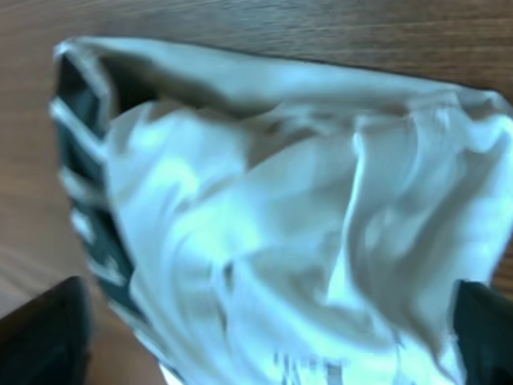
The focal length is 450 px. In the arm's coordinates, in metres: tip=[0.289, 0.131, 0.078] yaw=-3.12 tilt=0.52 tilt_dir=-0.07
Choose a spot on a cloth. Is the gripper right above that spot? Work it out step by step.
Cloth: at (295, 190)
Spot straight below the gripper: (344, 221)
Offset right in the picture ≈ -0.014 m
Offset up in the picture ≈ 0.007 m
Picture right, in the arm's axes = (cos(yaw), sin(yaw)) = (cos(-3.12), sin(-3.12)) = (-1.000, -0.022)
Picture up, in the arm's axes = (-sin(yaw), cos(yaw)) = (0.022, -1.000)
Move = offset right · picture right + offset up · picture up = -0.014 · (-1.000, -0.022) + 0.007 · (0.022, -1.000) = (0.014, -0.007) m
New position = tip + move = (0.289, 0.131) + (0.014, -0.007) = (0.303, 0.124) m
Length of the move = √(0.014² + (-0.007)²) = 0.016 m
Lined up (within 0.02 m)? 0.016 < 0.02, so yes
